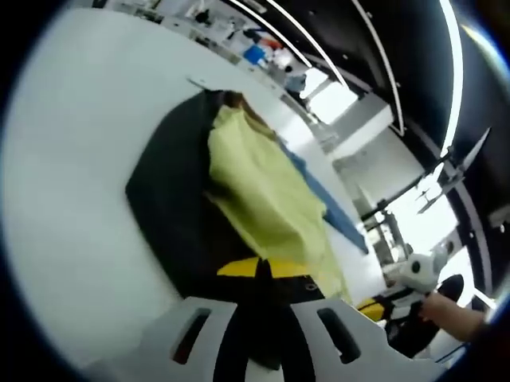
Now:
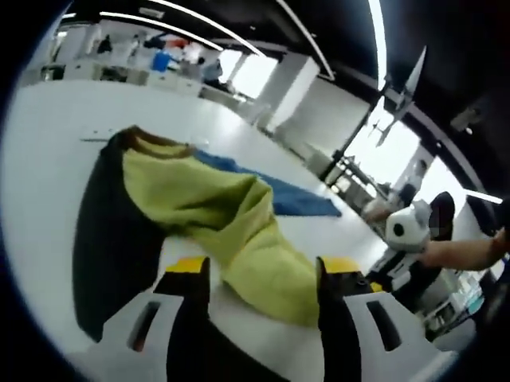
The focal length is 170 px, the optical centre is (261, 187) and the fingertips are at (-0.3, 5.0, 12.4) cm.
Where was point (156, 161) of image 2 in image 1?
[249, 129]
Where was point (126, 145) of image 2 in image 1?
[230, 103]
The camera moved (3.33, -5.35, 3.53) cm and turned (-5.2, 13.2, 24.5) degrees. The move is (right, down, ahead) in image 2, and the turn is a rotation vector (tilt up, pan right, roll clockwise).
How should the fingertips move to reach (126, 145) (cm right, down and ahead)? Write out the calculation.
In image 1: (230, 103)
Lens distortion: too large to triangulate
Depth: about 18.4 cm
Right of the camera: about -19.9 cm
Down from the camera: about -6.2 cm
Offset = (right, down, depth) - fingertips = (-19.9, -6.2, 18.4) - (-0.3, 5.0, 12.4) = (-19.6, -11.2, 6.0) cm
Would the fingertips close on that exact spot? no
